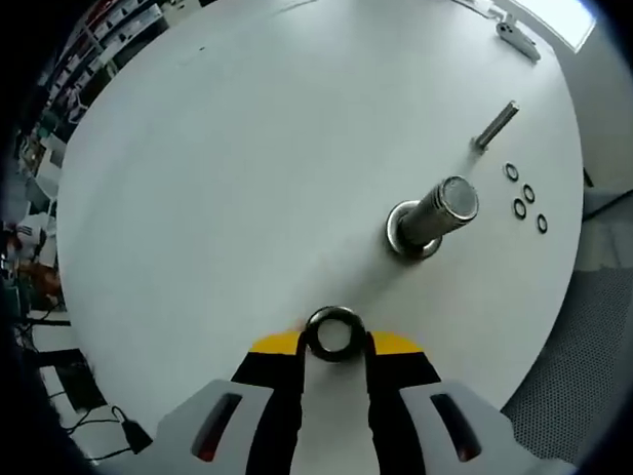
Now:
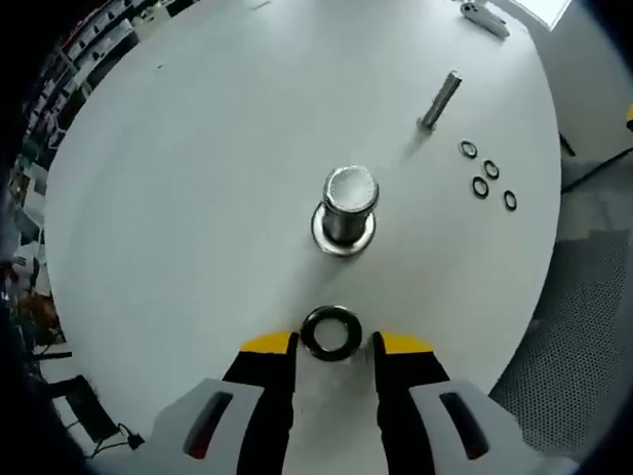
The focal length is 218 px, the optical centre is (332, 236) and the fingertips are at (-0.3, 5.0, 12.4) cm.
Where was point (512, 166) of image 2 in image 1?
[546, 192]
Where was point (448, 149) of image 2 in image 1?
[495, 170]
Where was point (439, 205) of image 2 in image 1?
[487, 222]
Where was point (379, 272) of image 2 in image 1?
[419, 281]
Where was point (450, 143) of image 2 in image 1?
[497, 164]
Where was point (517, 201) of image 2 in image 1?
[547, 225]
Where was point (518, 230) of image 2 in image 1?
[545, 252]
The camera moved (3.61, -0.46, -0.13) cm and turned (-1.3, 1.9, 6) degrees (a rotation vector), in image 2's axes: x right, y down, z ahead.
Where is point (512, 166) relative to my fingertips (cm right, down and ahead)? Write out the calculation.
In image 1: (546, 192)
Lens distortion: too large to triangulate
Estimated depth ~ 14.5 cm
Right of the camera ~ 17.1 cm
Down from the camera ~ -6.6 cm
From the fingertips = (right, down, depth) - fingertips = (17.1, -6.6, 14.5) - (-0.3, 5.0, 12.4) = (17.4, -11.6, 2.1) cm
Between the fingers? no
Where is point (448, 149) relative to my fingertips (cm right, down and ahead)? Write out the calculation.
In image 1: (495, 170)
Lens distortion: too large to triangulate
Estimated depth ~ 14.6 cm
Right of the camera ~ 9.4 cm
Down from the camera ~ -7.0 cm
From the fingertips = (right, down, depth) - fingertips = (9.4, -7.0, 14.6) - (-0.3, 5.0, 12.4) = (9.7, -12.0, 2.2) cm
Between the fingers? no
